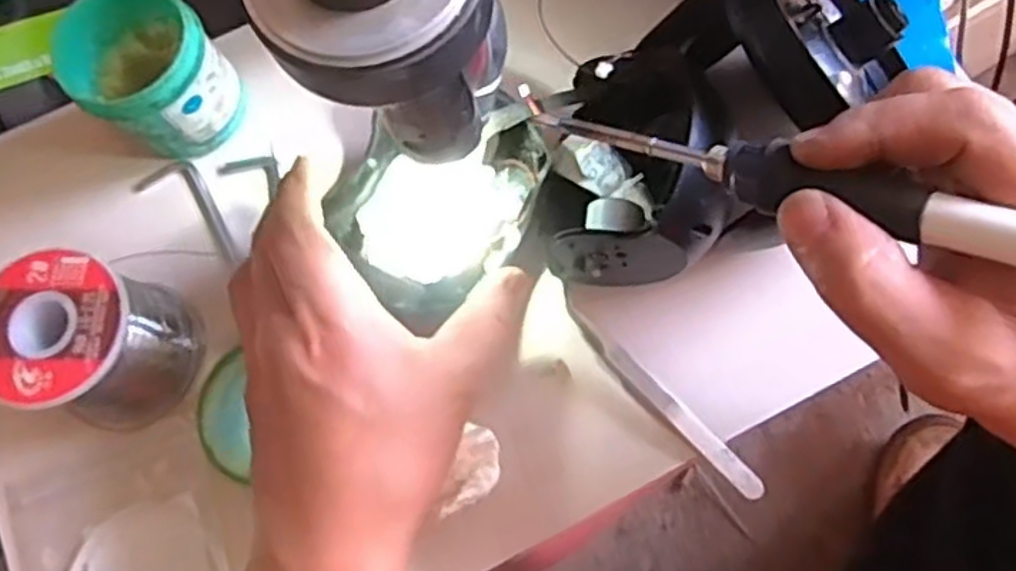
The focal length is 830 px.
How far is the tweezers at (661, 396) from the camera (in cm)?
36.9
